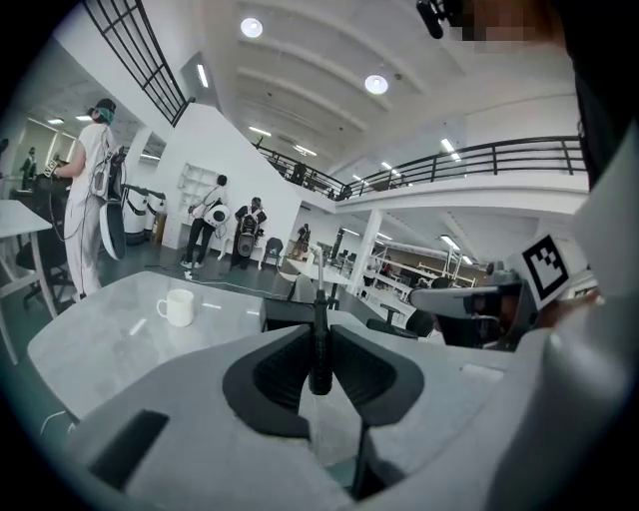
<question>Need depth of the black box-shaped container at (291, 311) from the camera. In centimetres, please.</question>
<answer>55.6 centimetres.</answer>
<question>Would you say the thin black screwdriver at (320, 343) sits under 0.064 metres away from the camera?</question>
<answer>No.</answer>
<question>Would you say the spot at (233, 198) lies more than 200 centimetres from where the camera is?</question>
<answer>Yes.</answer>
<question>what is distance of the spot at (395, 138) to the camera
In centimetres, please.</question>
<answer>376.7 centimetres.</answer>
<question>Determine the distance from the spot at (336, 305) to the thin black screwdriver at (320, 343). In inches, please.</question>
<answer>52.3 inches.</answer>
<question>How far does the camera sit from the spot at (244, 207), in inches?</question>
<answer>109.7 inches.</answer>
